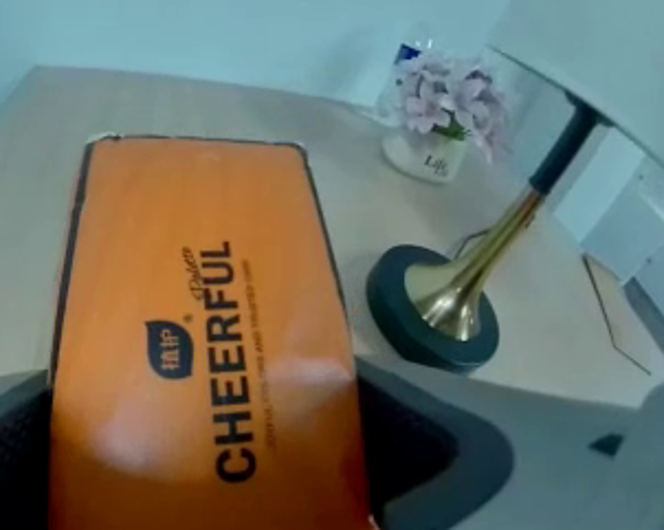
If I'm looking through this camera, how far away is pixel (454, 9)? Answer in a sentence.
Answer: The distance from the camera to pixel (454, 9) is 0.63 m.
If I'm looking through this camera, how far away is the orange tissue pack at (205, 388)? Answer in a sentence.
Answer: The distance from the camera to the orange tissue pack at (205, 388) is 0.08 m.
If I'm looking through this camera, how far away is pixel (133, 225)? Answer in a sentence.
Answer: The distance from the camera to pixel (133, 225) is 0.09 m.
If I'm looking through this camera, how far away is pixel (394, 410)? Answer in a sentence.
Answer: The distance from the camera to pixel (394, 410) is 0.10 m.
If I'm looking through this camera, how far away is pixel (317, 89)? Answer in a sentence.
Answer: The distance from the camera to pixel (317, 89) is 0.62 m.
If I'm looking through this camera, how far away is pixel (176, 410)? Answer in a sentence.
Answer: The distance from the camera to pixel (176, 410) is 0.08 m.
